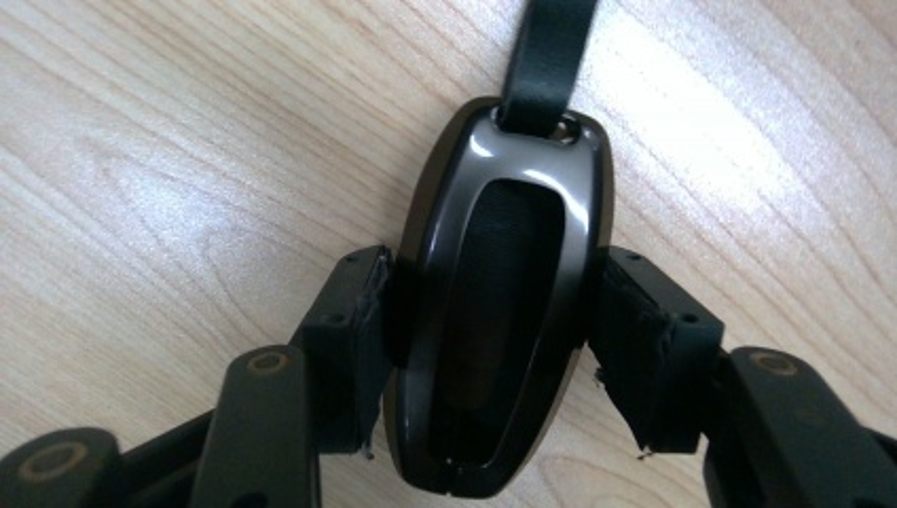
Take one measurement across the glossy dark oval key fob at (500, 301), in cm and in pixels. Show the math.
Actual span ≈ 3.3 cm
Edge pixels: (395, 275), (577, 321)
Span in the image = √((577 − 395)² + (321 − 275)²) = 188 px
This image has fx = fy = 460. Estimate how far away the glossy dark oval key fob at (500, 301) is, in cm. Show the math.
Depth = focal length × actual span / span in the image = 460 × 3.3 / 188 = 8.1 cm
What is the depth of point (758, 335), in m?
0.11
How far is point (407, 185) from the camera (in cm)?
10.2
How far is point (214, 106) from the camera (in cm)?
9.8
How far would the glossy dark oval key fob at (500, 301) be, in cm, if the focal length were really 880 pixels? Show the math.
Depth = focal length × actual span / span in the image = 880 × 3.3 / 188 = 15.4 cm
